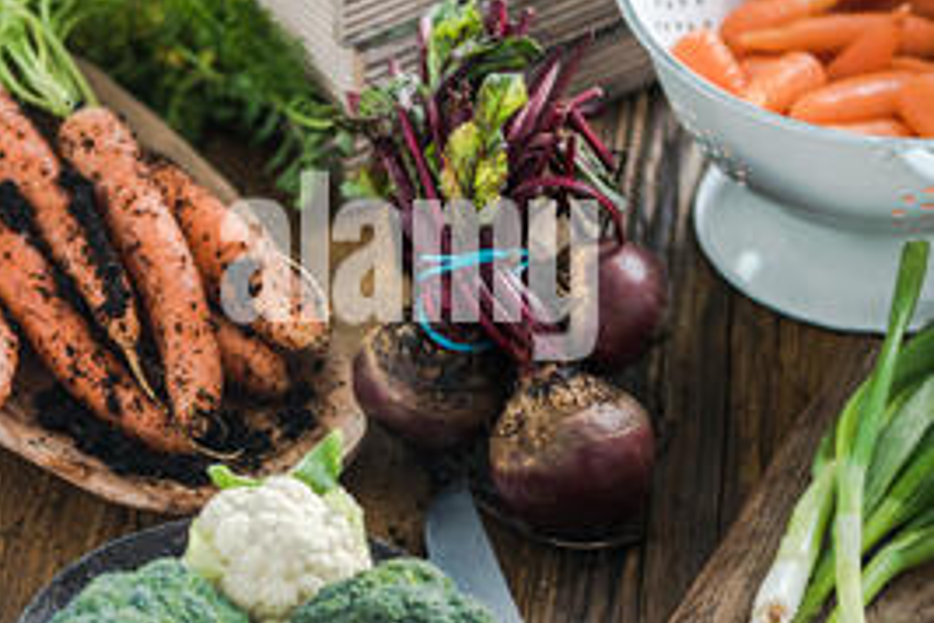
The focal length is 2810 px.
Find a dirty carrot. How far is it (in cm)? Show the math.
Location: (152, 260)
Edges: (89, 110), (215, 421)
Span in pixels = √((215 - 89)² + (421 - 110)²) = 336 px
Physical span ≈ 15.2 cm
Distance = focal length · physical span / span in pixels = 2810 · 15.2 / 336 = 127.1 cm
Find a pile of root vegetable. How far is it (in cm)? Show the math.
Location: (505, 320)
Edges: (449, 5), (561, 537)
Span in pixels = √((561 - 449)² + (537 - 5)²) = 544 px
Physical span ≈ 23.3 cm
Distance = focal length · physical span / span in pixels = 2810 · 23.3 / 544 = 120.4 cm
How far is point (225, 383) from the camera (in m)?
1.266
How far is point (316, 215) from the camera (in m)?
1.365
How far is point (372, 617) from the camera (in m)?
1.053
